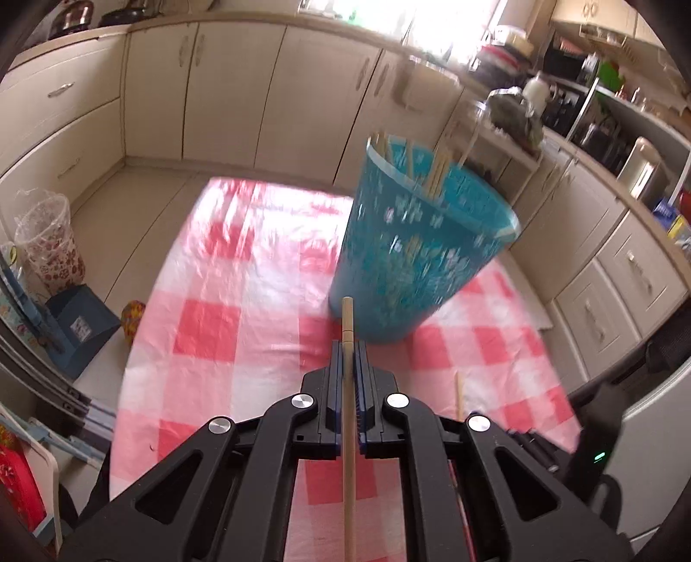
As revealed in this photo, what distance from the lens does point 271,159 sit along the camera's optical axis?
1.047 m

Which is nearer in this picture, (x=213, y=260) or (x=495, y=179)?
(x=213, y=260)

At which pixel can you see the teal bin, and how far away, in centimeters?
[415,247], 16.3 centimeters

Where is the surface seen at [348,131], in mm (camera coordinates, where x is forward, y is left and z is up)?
(966, -19, 612)

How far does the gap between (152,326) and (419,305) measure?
0.735 feet

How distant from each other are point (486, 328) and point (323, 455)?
1.060 ft

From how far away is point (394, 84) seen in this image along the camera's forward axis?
0.808 meters

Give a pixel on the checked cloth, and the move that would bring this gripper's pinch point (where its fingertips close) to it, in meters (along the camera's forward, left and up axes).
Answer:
(225, 329), offset (0.081, 0.102, -0.007)

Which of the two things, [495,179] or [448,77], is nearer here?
[448,77]

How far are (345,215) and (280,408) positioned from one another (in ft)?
1.112

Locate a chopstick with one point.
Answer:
(348,432)

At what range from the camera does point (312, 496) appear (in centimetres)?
14.3

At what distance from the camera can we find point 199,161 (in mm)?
1011

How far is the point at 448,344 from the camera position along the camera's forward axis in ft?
0.926

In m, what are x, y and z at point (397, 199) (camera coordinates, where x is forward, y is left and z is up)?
(0.152, -0.032, 0.048)

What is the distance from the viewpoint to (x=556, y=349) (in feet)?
2.200

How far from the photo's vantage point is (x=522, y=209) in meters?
0.918

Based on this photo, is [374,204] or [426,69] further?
[426,69]

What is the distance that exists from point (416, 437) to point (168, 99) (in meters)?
1.314

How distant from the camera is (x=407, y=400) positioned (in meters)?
0.076
